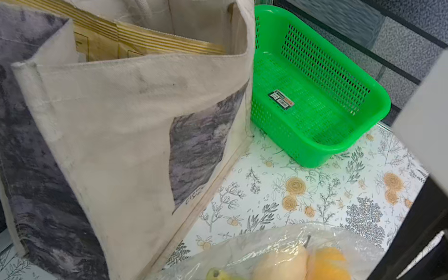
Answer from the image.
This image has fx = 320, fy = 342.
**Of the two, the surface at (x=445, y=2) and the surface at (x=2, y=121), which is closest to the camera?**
It looks like the surface at (x=2, y=121) is nearer.

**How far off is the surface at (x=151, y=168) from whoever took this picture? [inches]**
Roughly 13.9 inches from the viewpoint.

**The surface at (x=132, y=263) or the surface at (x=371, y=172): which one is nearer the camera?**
The surface at (x=132, y=263), by the look of it.

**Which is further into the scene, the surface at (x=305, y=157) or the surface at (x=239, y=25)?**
That would be the surface at (x=305, y=157).

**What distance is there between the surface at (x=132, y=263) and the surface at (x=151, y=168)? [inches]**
Around 5.0 inches.

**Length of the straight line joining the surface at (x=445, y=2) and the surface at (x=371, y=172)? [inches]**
My estimate is 13.6 inches.

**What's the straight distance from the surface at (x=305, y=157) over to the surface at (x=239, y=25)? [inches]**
~11.6 inches

